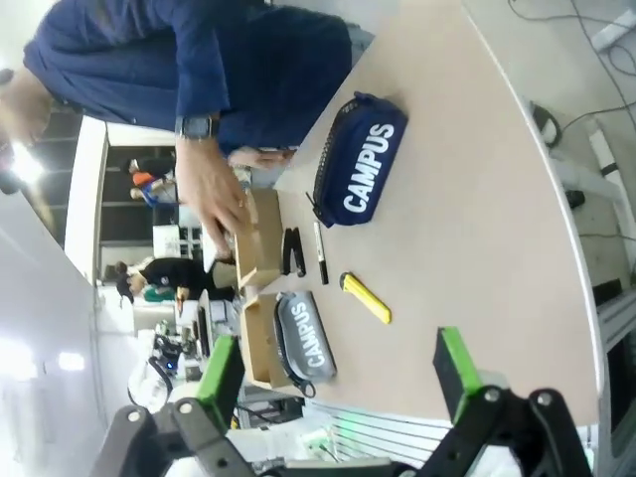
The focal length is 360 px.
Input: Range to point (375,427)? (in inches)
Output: 32.1 in from the camera.
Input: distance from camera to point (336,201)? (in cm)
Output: It's roughly 55.5 cm from the lens.
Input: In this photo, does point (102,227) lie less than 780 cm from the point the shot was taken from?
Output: Yes.
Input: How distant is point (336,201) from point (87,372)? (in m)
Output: The distance is about 5.822 m.
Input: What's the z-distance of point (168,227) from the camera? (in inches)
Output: I'd estimate 209.1 in.
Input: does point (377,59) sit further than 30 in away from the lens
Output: No.
